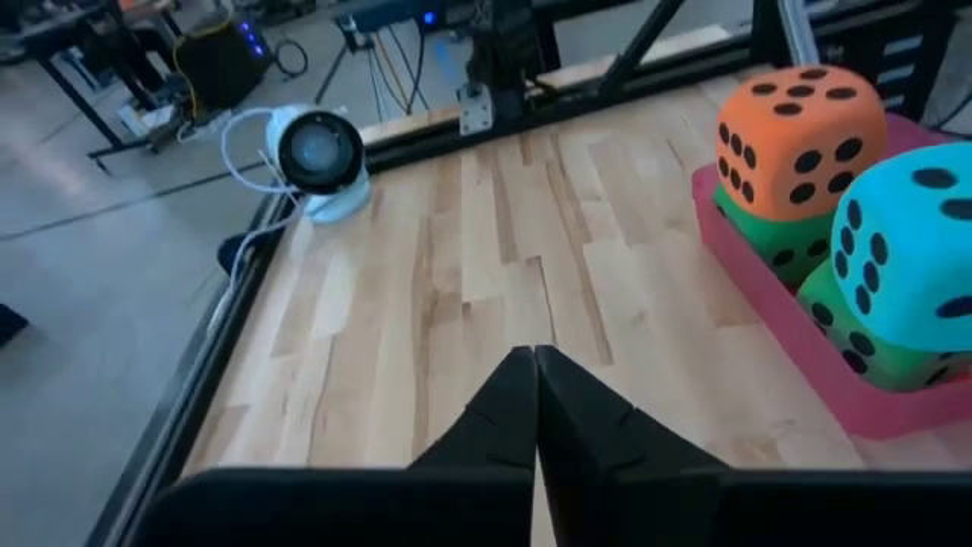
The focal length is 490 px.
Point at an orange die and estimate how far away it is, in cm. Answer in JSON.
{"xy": [801, 139], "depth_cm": 31.0}
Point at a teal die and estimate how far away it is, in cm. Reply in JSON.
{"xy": [902, 219], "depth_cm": 23.5}
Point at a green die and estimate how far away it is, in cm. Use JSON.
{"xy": [899, 369], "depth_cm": 28.4}
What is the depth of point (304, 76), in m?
4.165
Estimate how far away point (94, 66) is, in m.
3.748
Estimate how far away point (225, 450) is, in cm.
45.4
